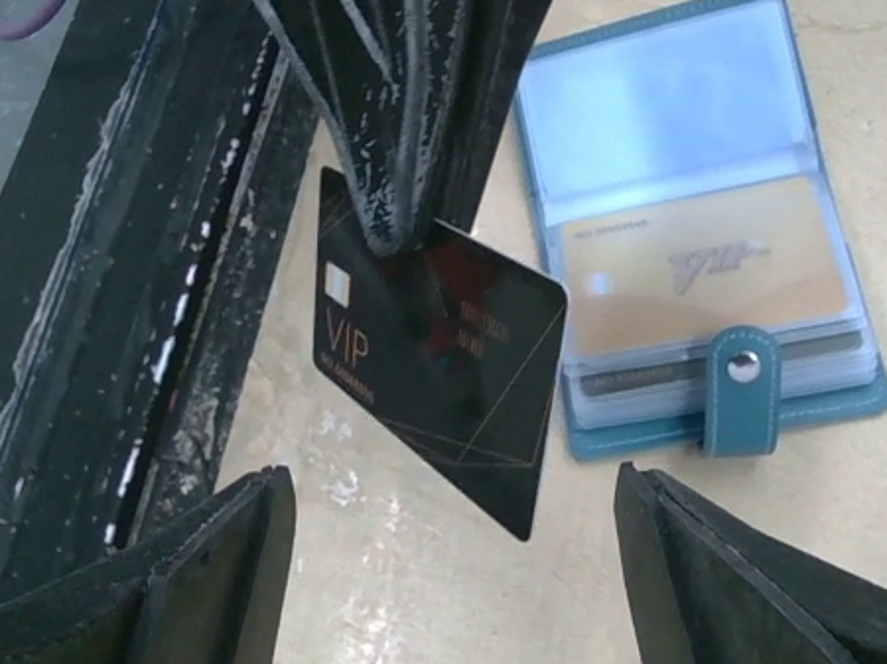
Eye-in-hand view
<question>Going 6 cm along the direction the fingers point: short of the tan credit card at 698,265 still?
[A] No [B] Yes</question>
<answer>B</answer>
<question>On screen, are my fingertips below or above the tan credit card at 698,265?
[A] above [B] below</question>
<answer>B</answer>
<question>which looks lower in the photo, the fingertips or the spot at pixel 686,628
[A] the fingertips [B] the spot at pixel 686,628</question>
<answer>B</answer>
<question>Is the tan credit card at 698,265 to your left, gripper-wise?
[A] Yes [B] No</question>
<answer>B</answer>
